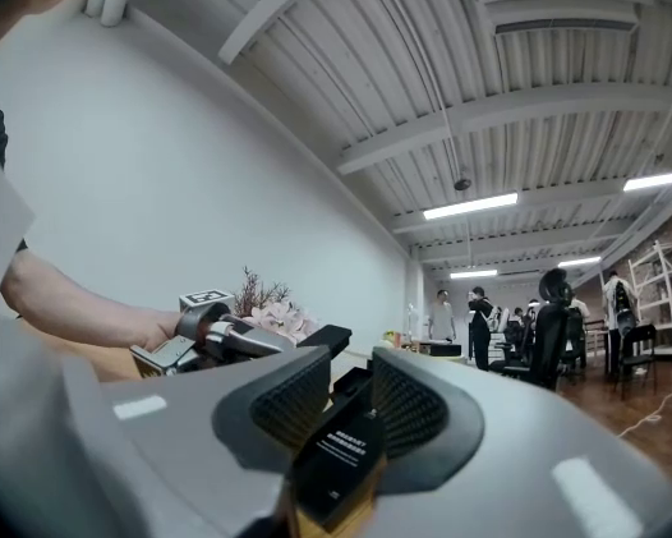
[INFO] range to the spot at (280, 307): 18 inches
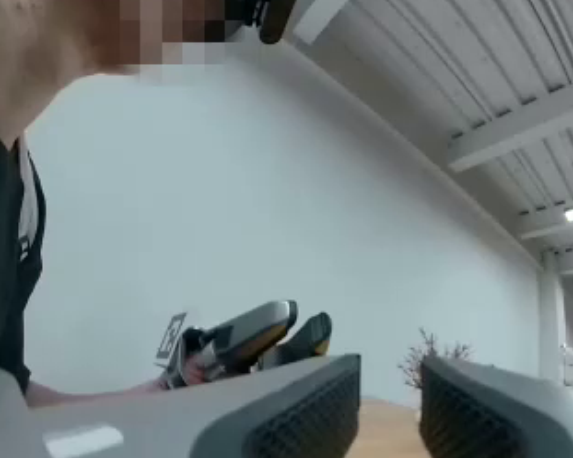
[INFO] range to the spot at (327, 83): 73 inches
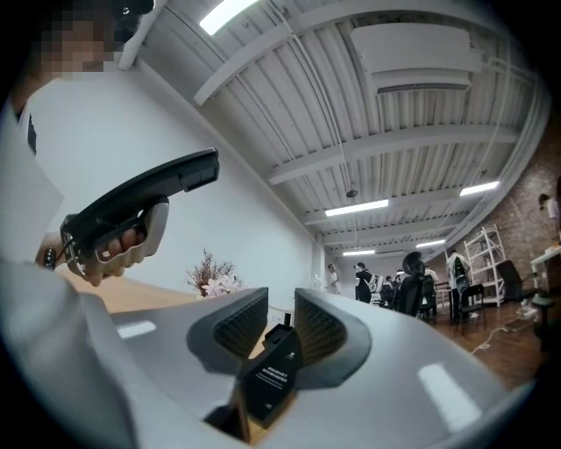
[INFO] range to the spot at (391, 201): 101 inches
